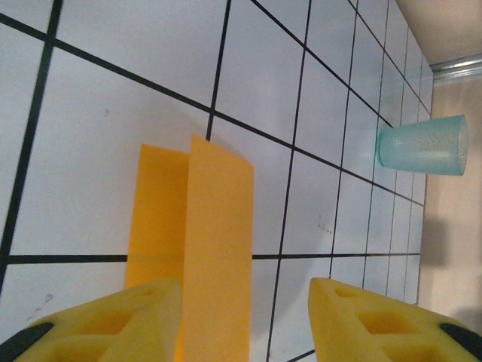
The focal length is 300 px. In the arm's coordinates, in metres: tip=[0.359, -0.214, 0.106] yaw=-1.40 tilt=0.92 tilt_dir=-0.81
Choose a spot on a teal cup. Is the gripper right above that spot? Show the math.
Teal cup: pixel (431, 146)
Going straight down, the gripper lands at: (111, 246)
Error right in the picture ≈ 0.361 m
Error up in the picture ≈ 0.080 m
Picture right, in the arm's axes = (cos(yaw), sin(yaw)) = (cos(-1.40), sin(-1.40)) = (0.170, -0.985)
Picture up, in the arm's axes = (-sin(yaw), cos(yaw)) = (0.985, 0.170)
Move = error right × picture right + error up × picture up = 0.361 × (0.170, -0.985) + 0.080 × (0.985, 0.170) = (0.140, -0.342) m
Target = tip + move = (0.359, -0.214) + (0.140, -0.342) = (0.499, -0.556) m
Distance to move = √(0.140² + (-0.342)²) = 0.370 m
Lined up (within 0.02 m)? 0.370 ≥ 0.02, so no
